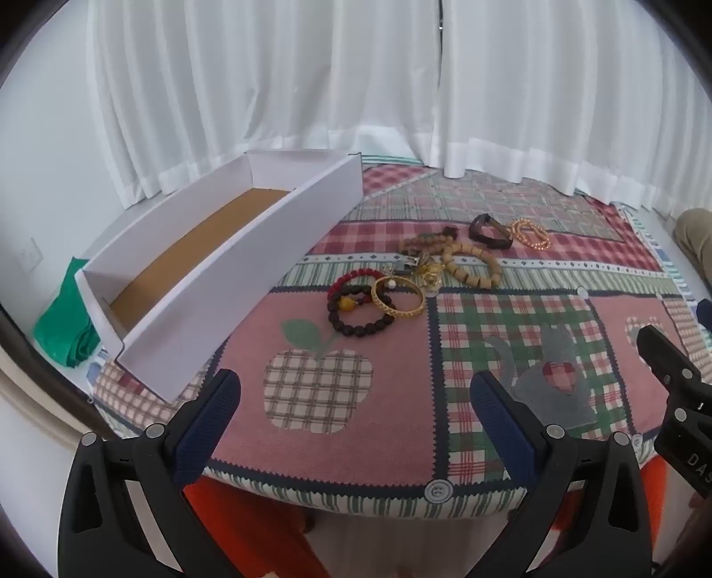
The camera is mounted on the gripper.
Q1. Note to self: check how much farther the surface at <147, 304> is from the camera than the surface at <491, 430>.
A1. 27.9 centimeters.

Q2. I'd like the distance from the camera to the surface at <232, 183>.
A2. 56.1 centimeters.

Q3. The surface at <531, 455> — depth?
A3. 5.5 centimeters.

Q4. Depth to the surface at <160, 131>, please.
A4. 60.8 centimeters.

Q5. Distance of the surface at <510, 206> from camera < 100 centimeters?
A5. Yes.

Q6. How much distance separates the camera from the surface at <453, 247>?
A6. 38.0 centimeters.

